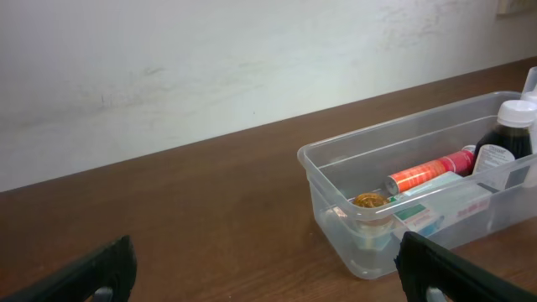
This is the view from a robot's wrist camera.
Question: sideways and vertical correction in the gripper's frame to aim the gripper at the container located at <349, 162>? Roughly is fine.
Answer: Right by 11 centimeters, down by 10 centimeters

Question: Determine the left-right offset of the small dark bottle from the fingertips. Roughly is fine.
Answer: Right by 27 centimeters

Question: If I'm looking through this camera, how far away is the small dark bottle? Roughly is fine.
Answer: 31 centimeters

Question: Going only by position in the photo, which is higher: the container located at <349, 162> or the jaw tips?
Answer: The container located at <349, 162>

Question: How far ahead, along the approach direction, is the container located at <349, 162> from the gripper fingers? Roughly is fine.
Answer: 24 centimeters

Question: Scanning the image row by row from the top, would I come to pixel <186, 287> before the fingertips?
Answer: No

